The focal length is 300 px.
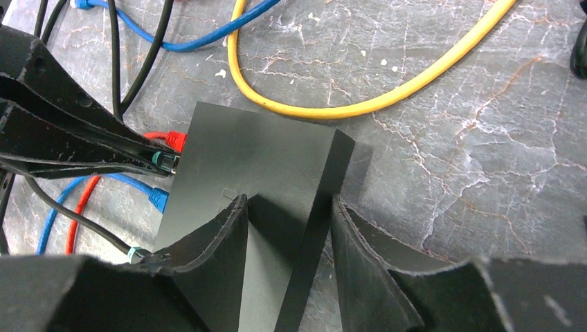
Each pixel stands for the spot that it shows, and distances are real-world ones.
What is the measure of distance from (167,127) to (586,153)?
0.248 meters

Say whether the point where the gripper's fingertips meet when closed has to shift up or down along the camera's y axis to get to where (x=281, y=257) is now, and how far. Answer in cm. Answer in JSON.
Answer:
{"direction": "down", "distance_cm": 2.6}

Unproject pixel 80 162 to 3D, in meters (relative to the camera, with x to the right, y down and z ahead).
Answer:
(-0.113, -0.003, 0.159)

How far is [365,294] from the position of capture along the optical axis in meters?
0.070

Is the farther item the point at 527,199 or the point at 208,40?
the point at 208,40

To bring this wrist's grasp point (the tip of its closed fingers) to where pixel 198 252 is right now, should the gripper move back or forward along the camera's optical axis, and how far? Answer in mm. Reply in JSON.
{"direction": "back", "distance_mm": 70}

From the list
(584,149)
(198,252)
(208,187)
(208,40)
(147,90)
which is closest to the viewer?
(198,252)

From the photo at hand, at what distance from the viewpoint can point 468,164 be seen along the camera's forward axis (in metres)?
0.126

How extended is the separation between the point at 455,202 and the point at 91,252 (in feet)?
0.996

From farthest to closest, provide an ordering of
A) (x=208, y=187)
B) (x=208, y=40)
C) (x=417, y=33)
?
(x=208, y=40), (x=208, y=187), (x=417, y=33)

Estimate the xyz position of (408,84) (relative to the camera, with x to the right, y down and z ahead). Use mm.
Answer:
(55, -39, 140)

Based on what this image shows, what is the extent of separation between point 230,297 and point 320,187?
6.3 cm

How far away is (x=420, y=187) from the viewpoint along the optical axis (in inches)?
5.32

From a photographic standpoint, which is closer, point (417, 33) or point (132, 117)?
point (417, 33)

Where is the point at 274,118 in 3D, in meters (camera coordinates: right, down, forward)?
(-0.009, -0.025, 0.153)

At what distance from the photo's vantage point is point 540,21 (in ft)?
0.395

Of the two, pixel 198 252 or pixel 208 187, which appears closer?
pixel 198 252

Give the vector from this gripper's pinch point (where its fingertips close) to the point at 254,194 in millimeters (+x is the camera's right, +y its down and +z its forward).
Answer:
(-18, -3, 3)

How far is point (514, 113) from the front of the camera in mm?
120

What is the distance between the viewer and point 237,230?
10.3 centimetres

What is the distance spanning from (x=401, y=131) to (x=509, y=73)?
0.048 meters

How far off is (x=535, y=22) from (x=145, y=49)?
29.0 centimetres

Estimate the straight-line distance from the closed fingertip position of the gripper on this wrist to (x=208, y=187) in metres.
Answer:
0.051

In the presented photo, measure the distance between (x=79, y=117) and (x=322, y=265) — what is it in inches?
5.86

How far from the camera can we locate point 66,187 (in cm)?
32.2

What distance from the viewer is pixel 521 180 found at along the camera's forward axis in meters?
0.116

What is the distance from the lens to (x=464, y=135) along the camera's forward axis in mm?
129
